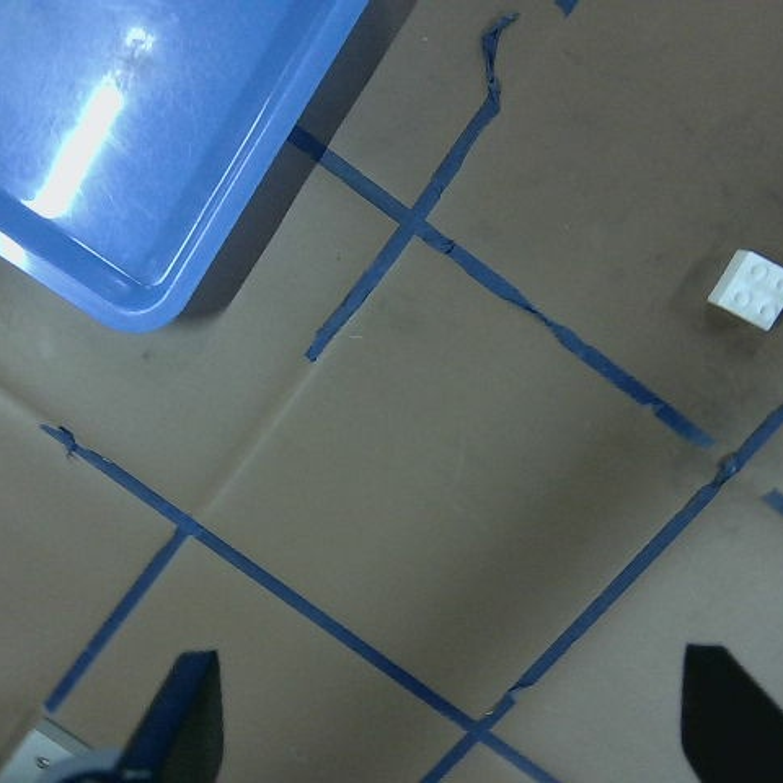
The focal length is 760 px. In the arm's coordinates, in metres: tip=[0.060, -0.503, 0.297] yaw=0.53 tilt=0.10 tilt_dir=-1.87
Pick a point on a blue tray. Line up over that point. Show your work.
Blue tray: at (100, 139)
Where the gripper would land: (450, 397)
Error right in the picture ≈ -0.198 m
Error up in the picture ≈ 0.154 m
Picture right, in the arm's axes = (cos(yaw), sin(yaw)) = (cos(0.53), sin(0.53)) = (0.863, 0.506)
Picture up, in the arm's axes = (-sin(yaw), cos(yaw)) = (-0.506, 0.863)
Move = error right × picture right + error up × picture up = -0.198 × (0.863, 0.506) + 0.154 × (-0.506, 0.863) = (-0.249, 0.033) m
Goal = tip + move = (0.060, -0.503) + (-0.249, 0.033) = (-0.189, -0.470) m
Distance to move = √((-0.249)² + 0.033²) = 0.251 m
Lined up before the move (within 0.02 m)? 0.251 ≥ 0.02, so no
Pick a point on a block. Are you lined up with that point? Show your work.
Block: at (756, 286)
Where the gripper would land: (450, 397)
Error right in the picture ≈ 0.164 m
Error up in the picture ≈ 0.063 m
Picture right, in the arm's axes = (cos(yaw), sin(yaw)) = (cos(0.53), sin(0.53)) = (0.863, 0.506)
Picture up, in the arm's axes = (-sin(yaw), cos(yaw)) = (-0.506, 0.863)
Move = error right × picture right + error up × picture up = 0.164 × (0.863, 0.506) + 0.063 × (-0.506, 0.863) = (0.110, 0.137) m
Goal = tip + move = (0.060, -0.503) + (0.110, 0.137) = (0.170, -0.366) m
Distance to move = √(0.110² + 0.137²) = 0.176 m
Lined up (within 0.02 m)? 0.176 ≥ 0.02, so no
